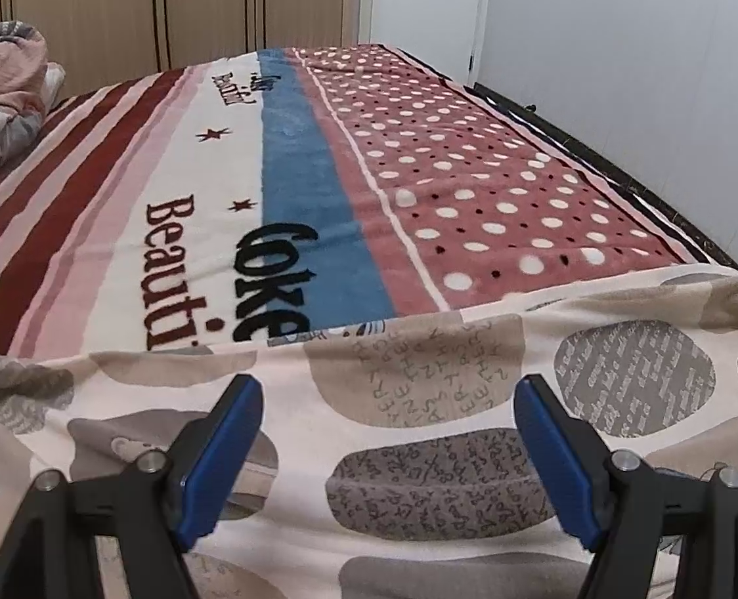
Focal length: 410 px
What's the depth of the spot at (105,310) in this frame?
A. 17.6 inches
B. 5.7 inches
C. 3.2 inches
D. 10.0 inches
D

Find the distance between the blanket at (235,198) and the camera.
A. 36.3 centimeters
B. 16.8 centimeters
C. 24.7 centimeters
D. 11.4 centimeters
A

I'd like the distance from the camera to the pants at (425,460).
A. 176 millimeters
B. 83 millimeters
A

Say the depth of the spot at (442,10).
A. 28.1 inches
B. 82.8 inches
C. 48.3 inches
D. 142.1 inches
B

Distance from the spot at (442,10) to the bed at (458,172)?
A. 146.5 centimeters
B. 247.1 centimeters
B

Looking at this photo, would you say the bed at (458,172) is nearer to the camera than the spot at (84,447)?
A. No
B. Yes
A

